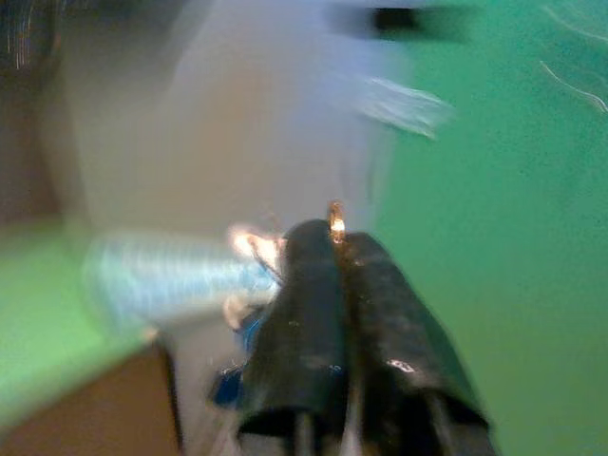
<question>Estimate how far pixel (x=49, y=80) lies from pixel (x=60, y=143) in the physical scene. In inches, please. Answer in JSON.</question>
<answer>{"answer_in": 6.0}</answer>
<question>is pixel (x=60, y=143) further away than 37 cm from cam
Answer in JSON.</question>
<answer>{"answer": true}</answer>
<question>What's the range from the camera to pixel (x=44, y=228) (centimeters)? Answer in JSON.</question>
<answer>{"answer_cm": 84.2}</answer>
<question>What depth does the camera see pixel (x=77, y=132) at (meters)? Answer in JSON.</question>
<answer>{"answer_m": 0.853}</answer>
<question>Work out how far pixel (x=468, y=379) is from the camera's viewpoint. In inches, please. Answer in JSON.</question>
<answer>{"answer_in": 2.4}</answer>
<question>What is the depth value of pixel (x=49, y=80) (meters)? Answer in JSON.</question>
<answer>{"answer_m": 0.850}</answer>
